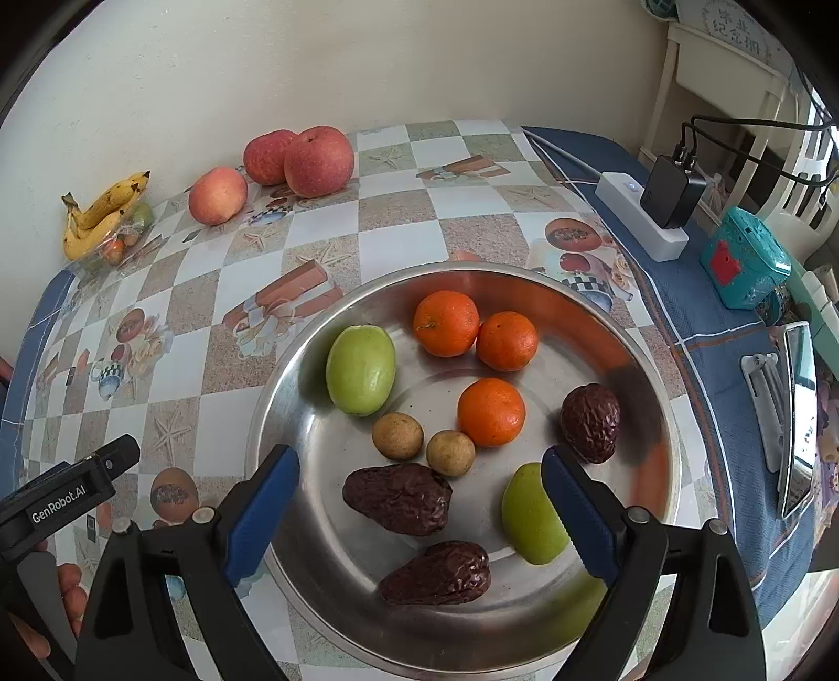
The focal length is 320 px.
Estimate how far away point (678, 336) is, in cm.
19.1
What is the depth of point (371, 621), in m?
0.12
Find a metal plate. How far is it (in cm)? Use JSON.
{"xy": [327, 557], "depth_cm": 14.2}
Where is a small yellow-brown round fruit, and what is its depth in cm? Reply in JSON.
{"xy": [397, 434], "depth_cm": 15.7}
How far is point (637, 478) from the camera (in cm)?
14.5
